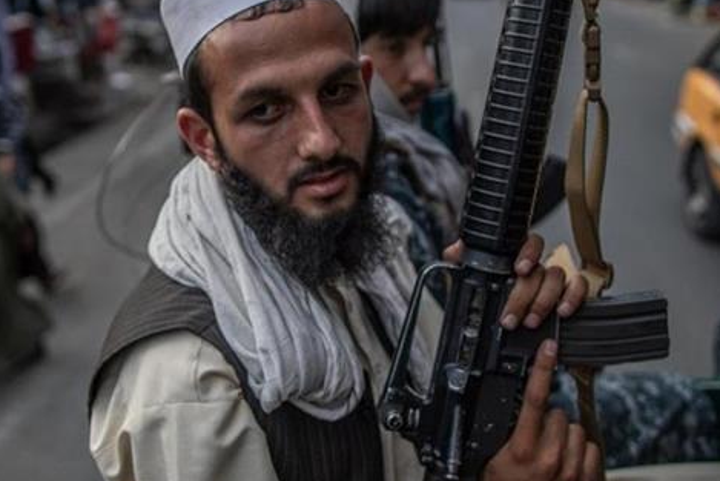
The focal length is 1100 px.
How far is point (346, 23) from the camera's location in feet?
5.32

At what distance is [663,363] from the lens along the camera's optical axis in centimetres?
386

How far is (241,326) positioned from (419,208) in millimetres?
921

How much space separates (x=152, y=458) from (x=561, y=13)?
0.81 m

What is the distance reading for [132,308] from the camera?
1.63 m

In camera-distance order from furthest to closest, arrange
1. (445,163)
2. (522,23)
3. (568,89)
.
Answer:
1. (445,163)
2. (568,89)
3. (522,23)

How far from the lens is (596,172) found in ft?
5.03

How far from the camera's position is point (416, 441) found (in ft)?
5.25

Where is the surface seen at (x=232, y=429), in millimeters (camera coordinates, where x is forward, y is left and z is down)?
(1477, 169, 250)

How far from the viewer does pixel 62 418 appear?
5046mm

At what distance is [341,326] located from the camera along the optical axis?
1.69 m

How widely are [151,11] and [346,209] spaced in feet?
70.0

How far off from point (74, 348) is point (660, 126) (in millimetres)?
3883

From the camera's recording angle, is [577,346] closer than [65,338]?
Yes

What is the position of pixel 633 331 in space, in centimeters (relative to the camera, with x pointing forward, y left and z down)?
(156, -39, 13)

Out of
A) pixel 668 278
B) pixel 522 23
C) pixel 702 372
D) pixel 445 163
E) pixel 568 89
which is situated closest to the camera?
pixel 522 23

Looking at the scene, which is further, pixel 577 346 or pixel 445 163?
pixel 445 163

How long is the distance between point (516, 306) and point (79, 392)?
4.14m

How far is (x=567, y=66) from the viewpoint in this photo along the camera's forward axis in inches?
67.1

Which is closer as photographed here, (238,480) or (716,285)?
(238,480)

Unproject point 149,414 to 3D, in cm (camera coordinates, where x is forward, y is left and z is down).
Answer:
(147, 28, 23)

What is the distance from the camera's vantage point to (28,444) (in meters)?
4.79

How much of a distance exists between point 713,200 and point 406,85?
463cm
